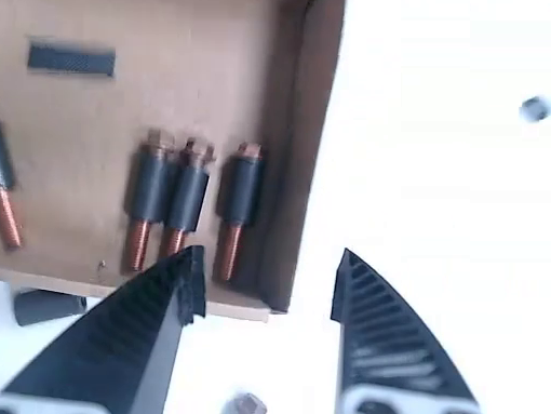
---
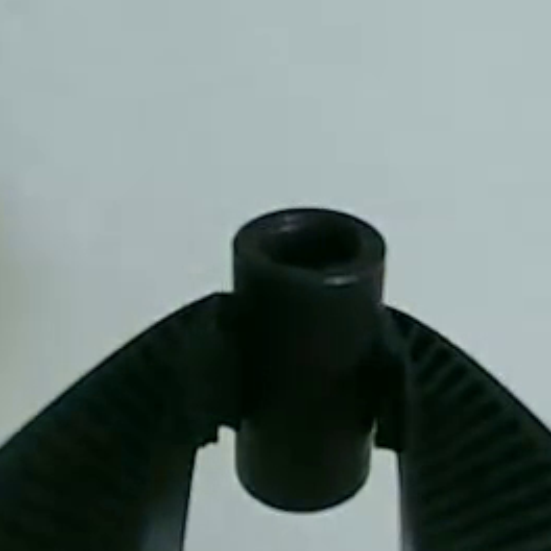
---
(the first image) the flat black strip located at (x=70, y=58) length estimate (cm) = 4.7
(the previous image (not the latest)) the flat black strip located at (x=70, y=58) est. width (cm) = 1.6
